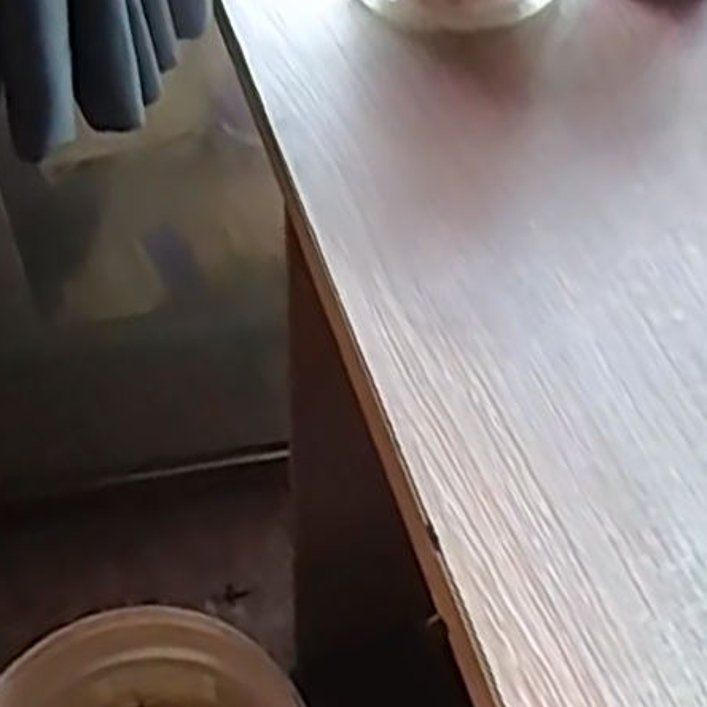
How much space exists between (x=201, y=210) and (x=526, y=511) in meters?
1.09

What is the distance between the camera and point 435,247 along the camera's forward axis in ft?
1.73

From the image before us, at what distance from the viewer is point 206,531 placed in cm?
123.3

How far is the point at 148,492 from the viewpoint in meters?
1.23

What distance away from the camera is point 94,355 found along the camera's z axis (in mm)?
1289

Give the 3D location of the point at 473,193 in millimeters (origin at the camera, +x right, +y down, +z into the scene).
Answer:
(57, -76, 555)

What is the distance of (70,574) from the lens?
3.955 feet

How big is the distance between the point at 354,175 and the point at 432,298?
9.2cm

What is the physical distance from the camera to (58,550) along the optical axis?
1.20 m

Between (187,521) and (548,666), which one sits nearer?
(548,666)

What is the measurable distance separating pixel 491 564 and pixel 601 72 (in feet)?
1.03

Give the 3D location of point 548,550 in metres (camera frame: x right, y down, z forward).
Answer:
(0.068, 0.068, 0.410)

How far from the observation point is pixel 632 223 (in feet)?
1.71

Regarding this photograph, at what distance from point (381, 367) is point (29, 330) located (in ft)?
3.30

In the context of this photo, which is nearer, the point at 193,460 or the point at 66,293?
the point at 193,460

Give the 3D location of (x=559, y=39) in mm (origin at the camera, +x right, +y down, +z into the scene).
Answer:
(111, -169, 622)

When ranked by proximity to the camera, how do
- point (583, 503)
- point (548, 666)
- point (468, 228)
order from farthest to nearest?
point (468, 228) > point (583, 503) > point (548, 666)

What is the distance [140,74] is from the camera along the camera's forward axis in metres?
0.75

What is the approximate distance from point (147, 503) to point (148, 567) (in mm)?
65

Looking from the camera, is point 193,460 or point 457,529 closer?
point 457,529

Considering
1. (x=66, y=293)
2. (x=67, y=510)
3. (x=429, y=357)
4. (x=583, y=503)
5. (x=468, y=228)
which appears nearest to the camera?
(x=583, y=503)

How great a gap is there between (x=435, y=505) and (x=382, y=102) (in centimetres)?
25.5

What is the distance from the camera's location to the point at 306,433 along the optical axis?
95.9cm
